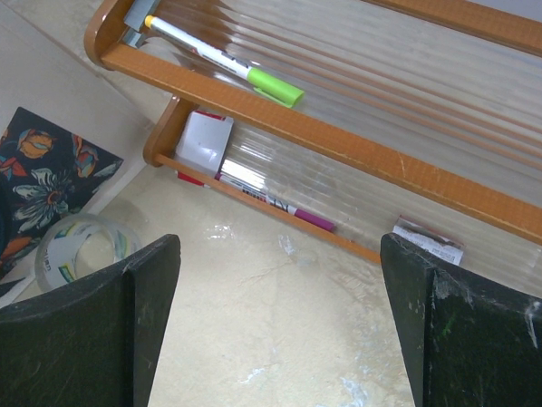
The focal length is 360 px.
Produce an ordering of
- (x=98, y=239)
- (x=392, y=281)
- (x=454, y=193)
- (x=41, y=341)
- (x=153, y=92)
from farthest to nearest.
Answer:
(x=153, y=92) → (x=98, y=239) → (x=454, y=193) → (x=392, y=281) → (x=41, y=341)

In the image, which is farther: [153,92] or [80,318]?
[153,92]

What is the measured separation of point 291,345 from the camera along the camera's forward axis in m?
0.36

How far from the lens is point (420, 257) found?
10.9 centimetres

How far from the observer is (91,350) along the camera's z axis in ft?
0.27

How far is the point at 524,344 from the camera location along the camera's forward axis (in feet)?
0.20

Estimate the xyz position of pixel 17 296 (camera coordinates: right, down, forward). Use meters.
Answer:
(-0.295, 0.109, 0.420)

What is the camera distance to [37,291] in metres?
0.42

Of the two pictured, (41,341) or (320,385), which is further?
(320,385)

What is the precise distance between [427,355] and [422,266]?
2.6 centimetres

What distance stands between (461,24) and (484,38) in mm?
19

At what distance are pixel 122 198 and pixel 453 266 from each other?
15.69 inches

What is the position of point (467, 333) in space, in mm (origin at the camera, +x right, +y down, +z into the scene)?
(45, 29, 79)

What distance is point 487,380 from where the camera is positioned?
7.2 cm

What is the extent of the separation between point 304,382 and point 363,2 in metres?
0.35

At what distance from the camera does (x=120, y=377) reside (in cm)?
9.7

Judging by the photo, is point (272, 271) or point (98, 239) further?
point (98, 239)

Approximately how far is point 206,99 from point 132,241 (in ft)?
0.69

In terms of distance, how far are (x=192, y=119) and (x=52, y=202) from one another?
0.17 metres

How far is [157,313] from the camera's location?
12.4 centimetres

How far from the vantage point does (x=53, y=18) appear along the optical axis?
0.51 meters

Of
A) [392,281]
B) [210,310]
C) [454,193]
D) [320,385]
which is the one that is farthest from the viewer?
[210,310]

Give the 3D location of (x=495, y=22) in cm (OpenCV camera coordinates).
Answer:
(15.5, -12.6, 23.8)
